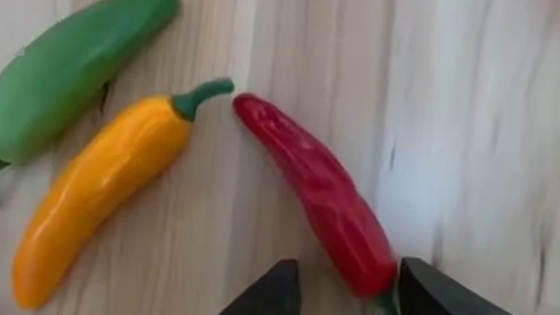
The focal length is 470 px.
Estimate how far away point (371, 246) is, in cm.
10.2
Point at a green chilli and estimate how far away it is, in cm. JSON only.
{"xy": [60, 69], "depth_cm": 10.0}
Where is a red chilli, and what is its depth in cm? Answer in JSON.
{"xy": [321, 195], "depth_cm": 10.2}
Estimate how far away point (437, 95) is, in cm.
11.4
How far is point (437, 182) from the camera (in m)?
0.113
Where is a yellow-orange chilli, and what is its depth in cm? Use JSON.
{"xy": [105, 192], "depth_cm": 9.8}
